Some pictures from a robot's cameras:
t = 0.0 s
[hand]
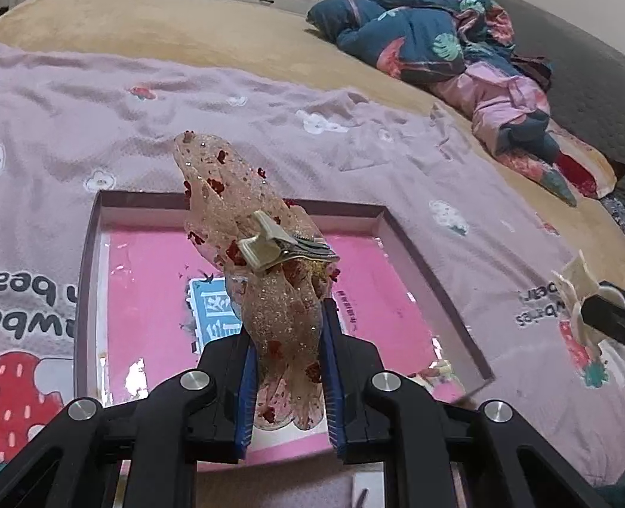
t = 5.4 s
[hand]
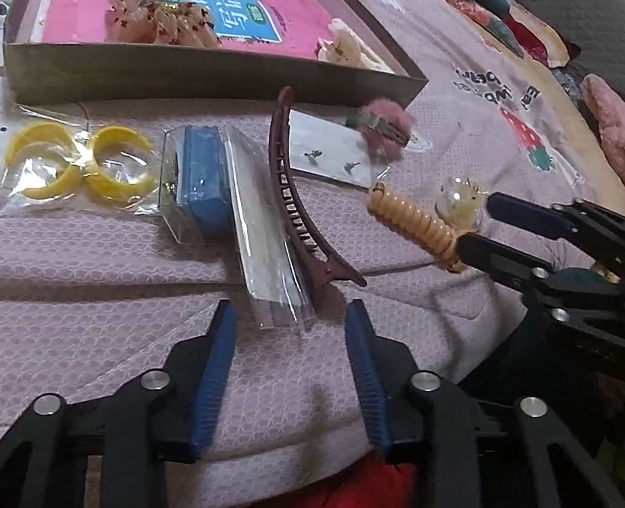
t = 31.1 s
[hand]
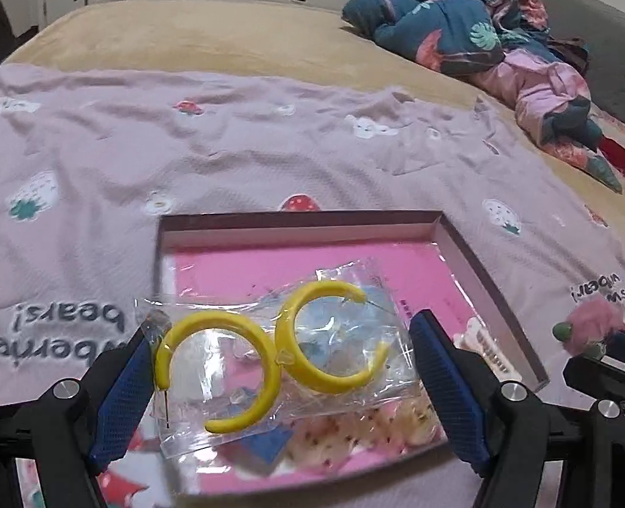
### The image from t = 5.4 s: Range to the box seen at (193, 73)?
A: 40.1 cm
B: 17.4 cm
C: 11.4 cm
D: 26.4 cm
B: 17.4 cm

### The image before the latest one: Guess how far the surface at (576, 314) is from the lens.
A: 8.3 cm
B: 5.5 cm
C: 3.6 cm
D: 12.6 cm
D: 12.6 cm

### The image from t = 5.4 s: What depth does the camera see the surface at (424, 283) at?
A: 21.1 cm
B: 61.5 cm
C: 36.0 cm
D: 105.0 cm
A: 21.1 cm

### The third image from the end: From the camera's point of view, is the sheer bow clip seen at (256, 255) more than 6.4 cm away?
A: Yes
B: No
A: Yes

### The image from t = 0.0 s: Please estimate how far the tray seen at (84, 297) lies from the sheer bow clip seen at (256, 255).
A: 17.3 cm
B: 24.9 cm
A: 17.3 cm

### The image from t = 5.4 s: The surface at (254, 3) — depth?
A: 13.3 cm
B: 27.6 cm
B: 27.6 cm

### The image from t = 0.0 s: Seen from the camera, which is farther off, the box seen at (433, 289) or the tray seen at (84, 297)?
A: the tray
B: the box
B: the box

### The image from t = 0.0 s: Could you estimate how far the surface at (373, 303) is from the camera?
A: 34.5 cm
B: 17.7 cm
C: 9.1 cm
A: 34.5 cm

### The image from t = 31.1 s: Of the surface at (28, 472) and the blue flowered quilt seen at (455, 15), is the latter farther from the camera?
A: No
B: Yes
B: Yes

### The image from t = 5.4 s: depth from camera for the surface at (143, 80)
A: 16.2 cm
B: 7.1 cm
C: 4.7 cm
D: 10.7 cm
A: 16.2 cm

